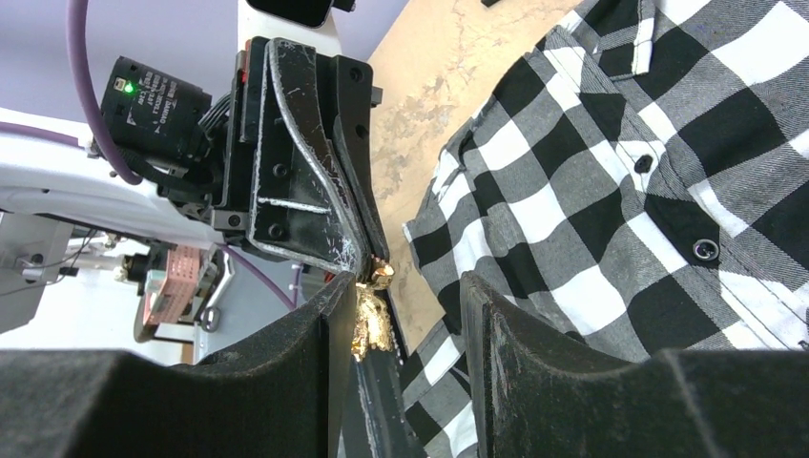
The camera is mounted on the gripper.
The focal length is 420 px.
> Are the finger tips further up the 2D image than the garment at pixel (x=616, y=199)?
No.
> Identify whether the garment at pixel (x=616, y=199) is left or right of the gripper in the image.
Confirmed: right.
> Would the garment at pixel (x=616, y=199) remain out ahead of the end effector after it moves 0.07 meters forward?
Yes
